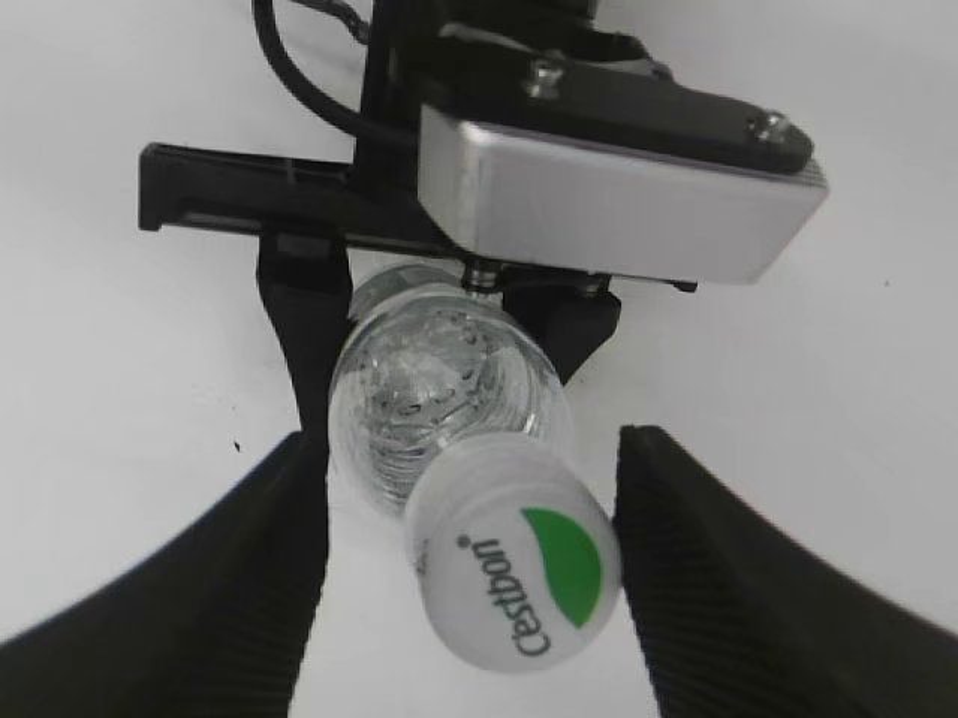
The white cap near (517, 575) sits 0.019 m from the gripper's fingertips.
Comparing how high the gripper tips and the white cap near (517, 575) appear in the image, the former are higher.
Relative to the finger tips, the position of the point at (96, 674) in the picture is lower.
